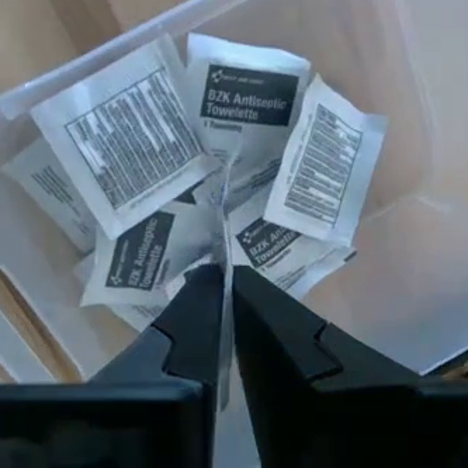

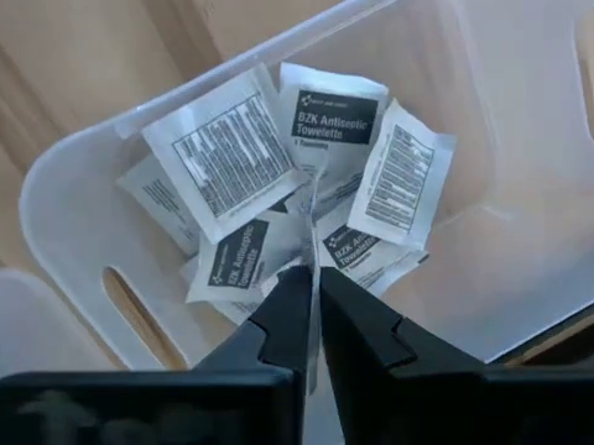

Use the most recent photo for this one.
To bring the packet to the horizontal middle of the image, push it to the left.
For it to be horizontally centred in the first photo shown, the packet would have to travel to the left.
